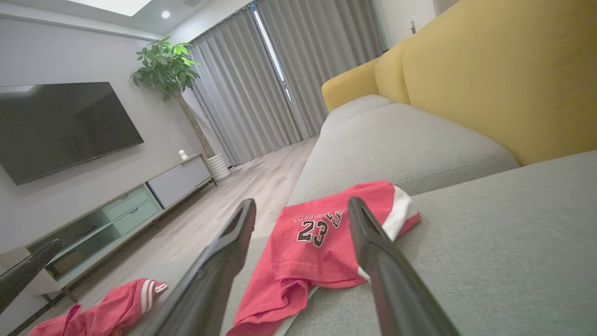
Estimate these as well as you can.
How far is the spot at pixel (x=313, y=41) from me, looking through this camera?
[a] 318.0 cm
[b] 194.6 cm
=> [a] 318.0 cm
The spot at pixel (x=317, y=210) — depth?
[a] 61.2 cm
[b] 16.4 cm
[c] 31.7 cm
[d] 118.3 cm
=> [c] 31.7 cm
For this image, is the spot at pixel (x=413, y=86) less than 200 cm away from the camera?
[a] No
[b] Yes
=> [b] Yes
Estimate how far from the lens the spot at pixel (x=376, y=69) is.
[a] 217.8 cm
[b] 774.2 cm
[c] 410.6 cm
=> [a] 217.8 cm
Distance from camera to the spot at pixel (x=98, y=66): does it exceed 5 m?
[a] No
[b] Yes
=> [a] No
